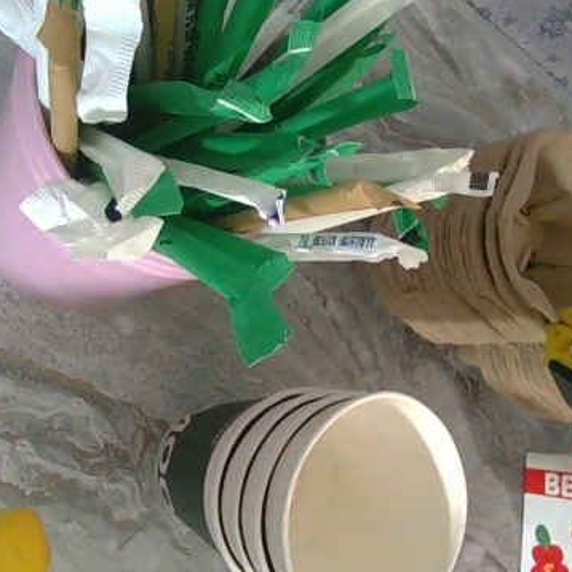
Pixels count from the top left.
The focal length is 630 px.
The forward distance from the fingertips along the gripper's axis to the pink cup at (x=16, y=163) is 5 inches.
To grasp the pink cup at (x=16, y=163), the jaws have to slide left.
Viewed through the wrist-mounted camera, the pink cup at (x=16, y=163) is displaced vertically from the gripper's boresight by 1 inch up.
